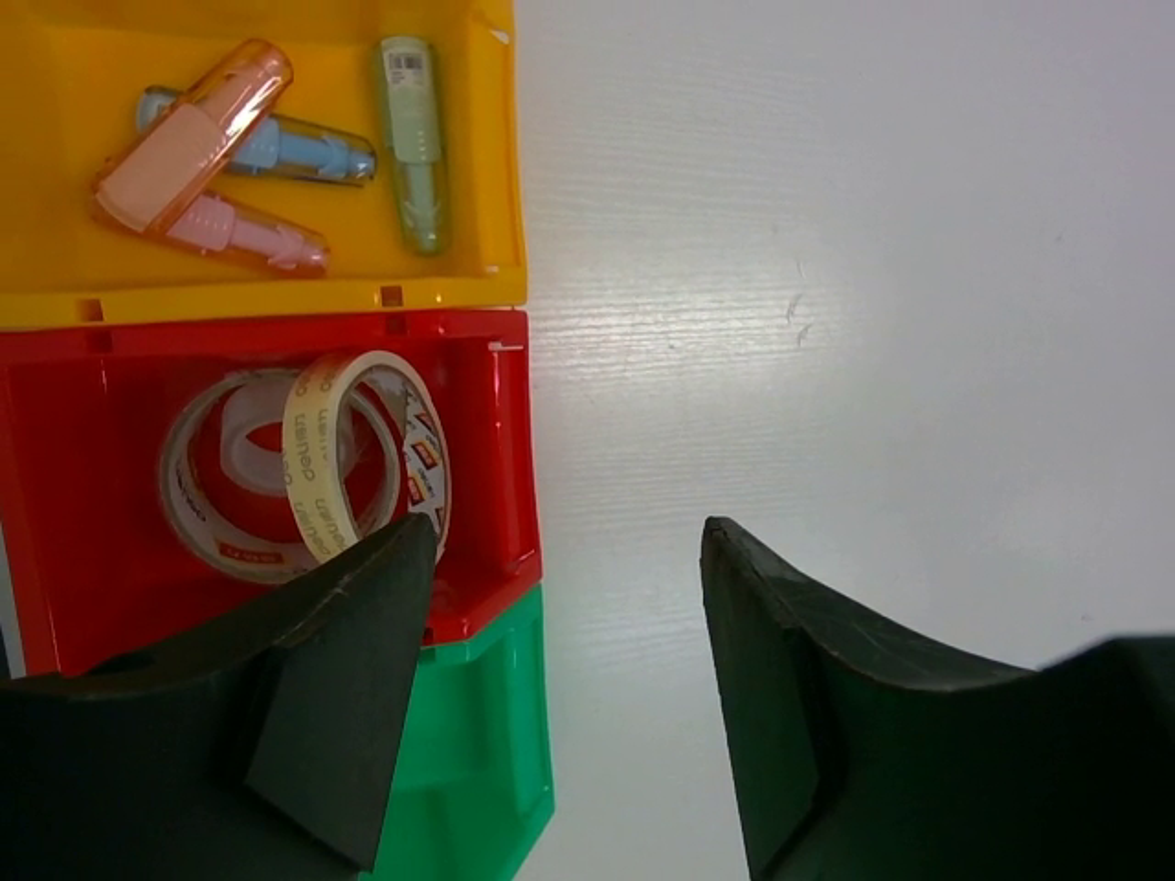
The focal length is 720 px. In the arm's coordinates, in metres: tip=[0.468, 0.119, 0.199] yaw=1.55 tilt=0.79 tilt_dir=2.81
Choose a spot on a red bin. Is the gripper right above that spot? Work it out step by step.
Red bin: pixel (500, 496)
Spot straight below the gripper: (461, 436)
Error right in the image ≈ 0.012 m
Error up in the image ≈ -0.024 m
Image right, in the arm's axes = (cos(yaw), sin(yaw)) = (cos(1.55), sin(1.55)) = (0.021, 1.000)
Image up, in the arm's axes = (-sin(yaw), cos(yaw)) = (-1.000, 0.021)
Move = error right × image right + error up × image up = 0.012 × (0.021, 1.000) + (-0.024) × (-1.000, 0.021) = (0.024, 0.011) m
Target = tip + move = (0.468, 0.119) + (0.024, 0.011) = (0.492, 0.130) m
Length of the move = √(0.024² + 0.011²) = 0.026 m
Lined up (within 0.02 m)? 0.026 ≥ 0.02, so no
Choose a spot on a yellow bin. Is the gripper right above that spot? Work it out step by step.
Yellow bin: pixel (55, 276)
Spot straight below the gripper: (461, 436)
Error right in the image ≈ -0.146 m
Error up in the image ≈ 0.065 m
Image right, in the arm's axes = (cos(yaw), sin(yaw)) = (cos(1.55), sin(1.55)) = (0.021, 1.000)
Image up, in the arm's axes = (-sin(yaw), cos(yaw)) = (-1.000, 0.021)
Move = error right × image right + error up × image up = -0.146 × (0.021, 1.000) + 0.065 × (-1.000, 0.021) = (-0.068, -0.145) m
Target = tip + move = (0.468, 0.119) + (-0.068, -0.145) = (0.400, -0.026) m
Length of the move = √((-0.068)² + (-0.145)²) = 0.160 m
Lined up (within 0.02 m)? 0.160 ≥ 0.02, so no
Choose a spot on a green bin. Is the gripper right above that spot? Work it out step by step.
Green bin: pixel (481, 771)
Spot straight below the gripper: (461, 436)
Error right in the image ≈ 0.007 m
Error up in the image ≈ -0.172 m
Image right, in the arm's axes = (cos(yaw), sin(yaw)) = (cos(1.55), sin(1.55)) = (0.021, 1.000)
Image up, in the arm's axes = (-sin(yaw), cos(yaw)) = (-1.000, 0.021)
Move = error right × image right + error up × image up = 0.007 × (0.021, 1.000) + (-0.172) × (-1.000, 0.021) = (0.172, 0.003) m
Target = tip + move = (0.468, 0.119) + (0.172, 0.003) = (0.640, 0.122) m
Length of the move = √(0.172² + 0.003²) = 0.172 m
Lined up (within 0.02 m)? 0.172 ≥ 0.02, so no
